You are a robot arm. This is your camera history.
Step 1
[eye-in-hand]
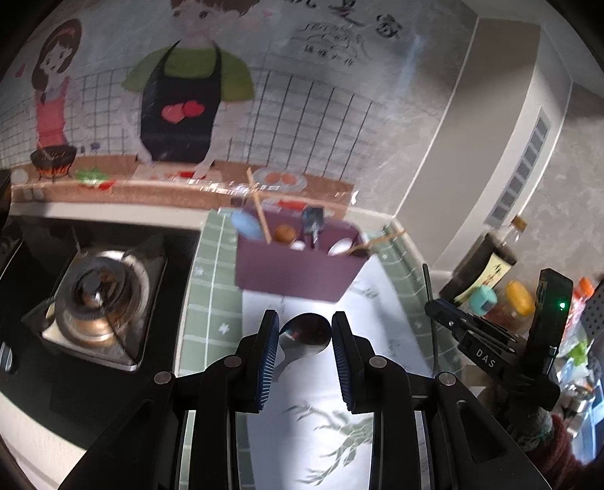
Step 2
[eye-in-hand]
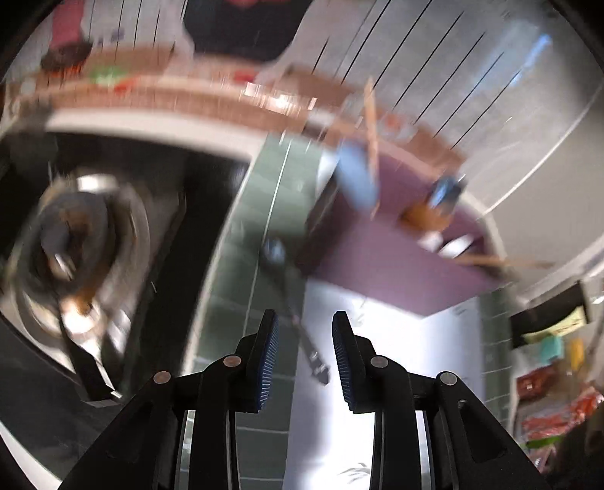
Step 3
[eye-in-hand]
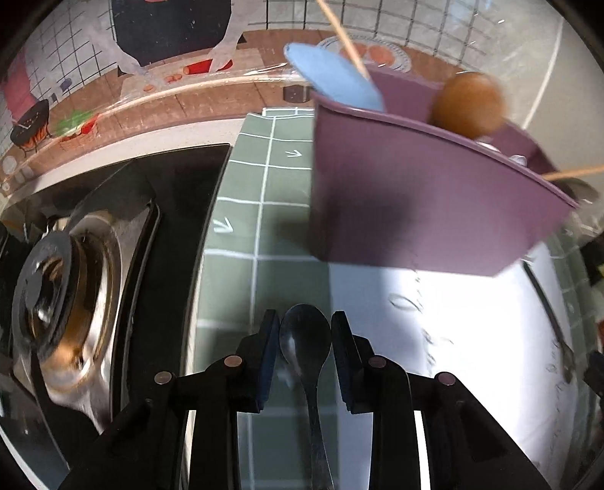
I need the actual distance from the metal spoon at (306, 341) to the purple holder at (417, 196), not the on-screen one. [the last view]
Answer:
9.1 centimetres
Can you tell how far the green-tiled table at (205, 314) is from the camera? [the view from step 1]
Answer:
30.1 centimetres
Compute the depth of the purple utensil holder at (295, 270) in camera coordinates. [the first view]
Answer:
33.2 centimetres
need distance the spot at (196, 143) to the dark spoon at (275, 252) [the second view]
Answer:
18.3 centimetres
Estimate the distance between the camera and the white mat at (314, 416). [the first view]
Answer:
23.3 centimetres
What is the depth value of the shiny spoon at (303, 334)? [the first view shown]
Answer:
12.8 centimetres
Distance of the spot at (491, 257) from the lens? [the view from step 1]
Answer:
34.4 centimetres
